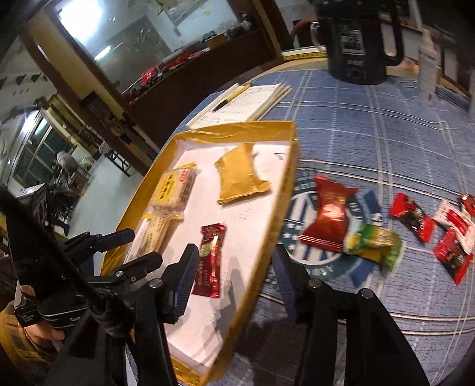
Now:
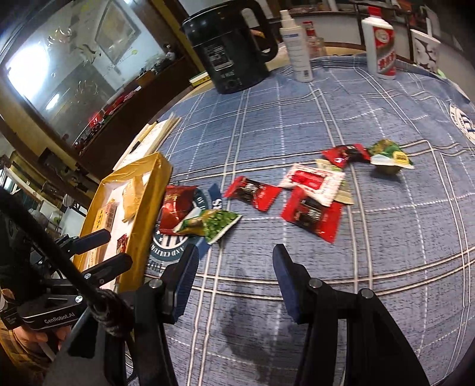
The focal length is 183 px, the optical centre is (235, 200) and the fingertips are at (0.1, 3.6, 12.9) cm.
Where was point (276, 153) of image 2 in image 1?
[426, 179]
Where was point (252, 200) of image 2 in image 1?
[417, 228]
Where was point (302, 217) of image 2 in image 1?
[452, 259]
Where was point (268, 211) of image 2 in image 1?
[425, 244]
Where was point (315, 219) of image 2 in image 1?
[460, 263]
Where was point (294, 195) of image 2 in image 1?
[449, 235]
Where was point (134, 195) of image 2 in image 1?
[248, 170]
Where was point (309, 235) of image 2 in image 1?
[448, 275]
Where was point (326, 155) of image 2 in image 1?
[464, 201]
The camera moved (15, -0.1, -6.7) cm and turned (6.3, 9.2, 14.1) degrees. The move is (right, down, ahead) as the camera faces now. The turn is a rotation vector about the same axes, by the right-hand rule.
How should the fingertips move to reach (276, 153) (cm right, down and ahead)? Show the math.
Same point in image 1: (426, 179)
Lens distortion: too large to triangulate
Estimated depth ≈ 24.1 cm
Right of the camera ≈ 5.6 cm
Down from the camera ≈ -6.4 cm
Offset = (right, down, depth) - fingertips = (5.6, -6.4, 24.1) - (0.1, 3.6, 12.9) = (5.5, -10.0, 11.2) cm
Between the fingers? no
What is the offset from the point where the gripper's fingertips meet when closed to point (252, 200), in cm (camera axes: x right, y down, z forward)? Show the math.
Same point in image 1: (417, 228)
Lens distortion: too large to triangulate
Estimated depth ≈ 20.9 cm
Right of the camera = (x - centre x) · depth / focal length = (252 - 235) · 20.9 / 183 = 1.9 cm
Down from the camera = (y - centre y) · depth / focal length = (200 - 200) · 20.9 / 183 = 0.0 cm
Offset = (right, down, depth) - fingertips = (1.9, 0.0, 20.9) - (0.1, 3.6, 12.9) = (1.8, -3.6, 8.0) cm
Between the fingers? no
